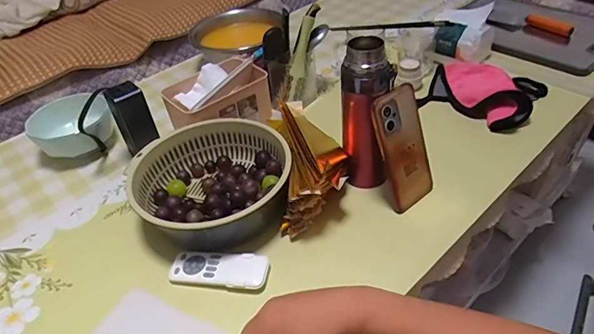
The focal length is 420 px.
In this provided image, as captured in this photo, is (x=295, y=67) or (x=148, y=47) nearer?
(x=295, y=67)

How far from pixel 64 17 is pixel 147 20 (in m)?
0.346

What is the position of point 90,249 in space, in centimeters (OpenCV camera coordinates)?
(-29.4, 11.7, 59.5)

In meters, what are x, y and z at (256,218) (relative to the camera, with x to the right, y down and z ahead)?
(-0.057, 0.071, 0.581)

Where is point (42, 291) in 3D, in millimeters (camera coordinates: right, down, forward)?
(-334, 163, 550)

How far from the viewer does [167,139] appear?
0.659 metres

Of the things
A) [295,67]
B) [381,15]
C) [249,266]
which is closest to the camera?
[249,266]

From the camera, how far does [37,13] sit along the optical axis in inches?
58.88

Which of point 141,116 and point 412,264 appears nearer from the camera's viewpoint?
point 412,264

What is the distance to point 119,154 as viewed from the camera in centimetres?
76.5

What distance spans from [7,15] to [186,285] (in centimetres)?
143.1

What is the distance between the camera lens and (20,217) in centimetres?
66.4

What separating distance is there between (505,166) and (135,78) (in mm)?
1145

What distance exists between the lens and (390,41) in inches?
37.75

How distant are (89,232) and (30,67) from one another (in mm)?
884

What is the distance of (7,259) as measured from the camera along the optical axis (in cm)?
60.0

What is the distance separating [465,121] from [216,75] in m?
0.451

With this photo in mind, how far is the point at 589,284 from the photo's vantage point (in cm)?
98.0

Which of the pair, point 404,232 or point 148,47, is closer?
point 404,232

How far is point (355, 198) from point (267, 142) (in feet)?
0.536

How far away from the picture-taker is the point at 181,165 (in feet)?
2.203

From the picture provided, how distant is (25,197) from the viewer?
69.7 cm

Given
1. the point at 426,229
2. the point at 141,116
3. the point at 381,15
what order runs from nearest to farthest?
the point at 426,229
the point at 141,116
the point at 381,15
